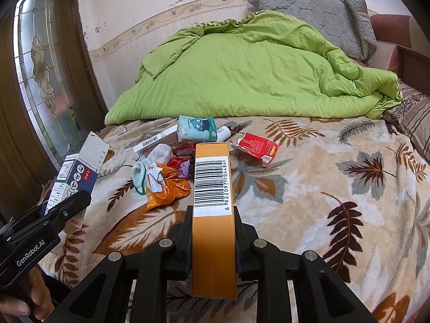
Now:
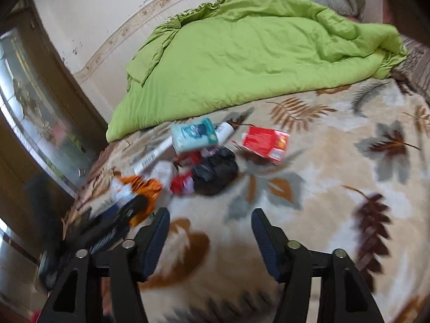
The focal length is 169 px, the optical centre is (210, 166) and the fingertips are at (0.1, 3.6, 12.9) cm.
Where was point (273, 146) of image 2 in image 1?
[264, 152]
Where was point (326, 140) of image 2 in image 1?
[312, 155]
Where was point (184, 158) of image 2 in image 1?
[182, 148]
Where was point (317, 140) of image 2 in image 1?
[303, 154]
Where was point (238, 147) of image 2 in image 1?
[234, 146]
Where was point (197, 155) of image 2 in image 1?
[195, 147]
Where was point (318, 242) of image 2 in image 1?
[296, 231]
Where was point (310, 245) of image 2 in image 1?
[288, 233]
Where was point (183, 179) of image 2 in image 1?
[181, 161]
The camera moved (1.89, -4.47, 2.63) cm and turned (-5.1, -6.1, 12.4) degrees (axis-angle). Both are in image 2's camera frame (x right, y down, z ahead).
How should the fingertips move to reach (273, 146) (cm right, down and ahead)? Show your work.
Match in image 1: (264, 152)
Lens distortion: small
With the camera's turn undone = (264, 152) rotated by (5.1, 6.1, -12.4) degrees = (279, 122)
Shift in y = 122 - 146 = -24 px
Pixels from centre = 122 - 166 = -44 px
Depth = (focal length × move down - pixels from centre × move ahead) / shift = (169 × (-4.47) - (-44) × 2.63) / (-24) = (-755.43 - (-115.72)) / (-24) = -639.71 / (-24) = 26.7 cm
Right of the camera ≈ 10.6 cm
Down from the camera ≈ -3.4 cm
Offset = (right, down, depth) - fingertips = (10.6, -3.4, 26.7) - (0.1, 3.6, 12.9) = (10.5, -7.0, 13.8) cm
Between the fingers? no
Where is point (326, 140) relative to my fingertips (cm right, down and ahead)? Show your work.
Match in image 1: (312, 155)
Lens distortion: large, but it mostly cancels out here
With the camera's turn undone = (312, 155) rotated by (5.1, 6.1, -12.4) degrees = (333, 113)
Shift in y = 113 - 140 = -27 px
Pixels from centre = 113 - 166 = -53 px
Depth = (focal length × move down - pixels from centre × move ahead) / shift = (169 × (-4.47) - (-53) × 2.63) / (-27) = (-755.43 - (-139.39)) / (-27) = -616.04 / (-27) = 22.8 cm
Right of the camera ≈ 19.2 cm
Down from the camera ≈ -4.4 cm
Offset = (right, down, depth) - fingertips = (19.2, -4.4, 22.8) - (0.1, 3.6, 12.9) = (19.1, -8.0, 9.9) cm
Between the fingers? no
